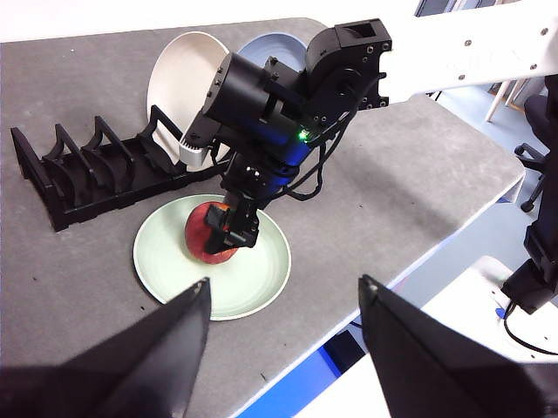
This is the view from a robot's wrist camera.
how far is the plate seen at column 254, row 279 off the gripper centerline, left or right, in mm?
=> Just about 41 millimeters left.
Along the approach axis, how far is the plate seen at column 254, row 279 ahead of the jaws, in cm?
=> Approx. 33.7 centimeters.
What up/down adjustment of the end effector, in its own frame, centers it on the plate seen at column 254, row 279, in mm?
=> Move 195 millimeters down.
